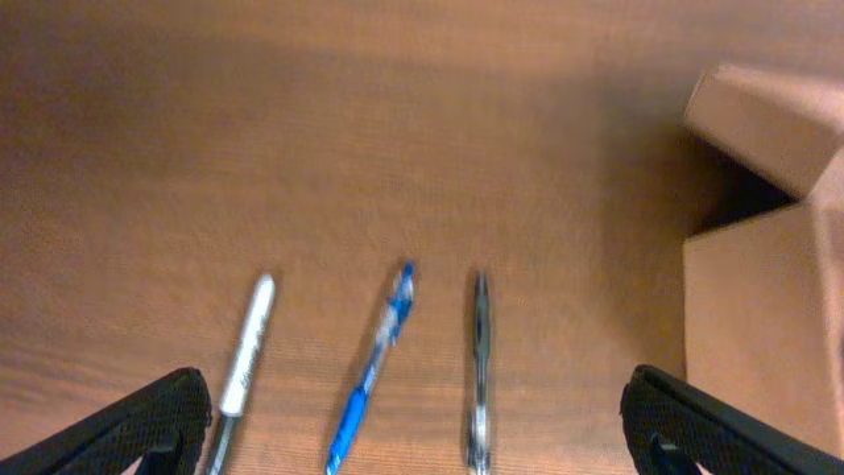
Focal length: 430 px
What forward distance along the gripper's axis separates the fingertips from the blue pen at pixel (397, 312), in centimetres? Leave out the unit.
16.3
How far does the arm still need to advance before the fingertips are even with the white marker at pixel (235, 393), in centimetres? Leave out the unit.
12.2
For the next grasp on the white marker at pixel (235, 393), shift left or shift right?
left
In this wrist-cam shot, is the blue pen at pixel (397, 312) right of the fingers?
No
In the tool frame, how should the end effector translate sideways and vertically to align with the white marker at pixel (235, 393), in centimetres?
11.5 to the left / 12.8 down
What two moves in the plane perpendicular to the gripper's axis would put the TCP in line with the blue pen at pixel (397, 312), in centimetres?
1.7 to the left / 9.6 down
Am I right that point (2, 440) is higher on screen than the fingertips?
No
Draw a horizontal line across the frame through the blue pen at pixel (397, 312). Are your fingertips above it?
No
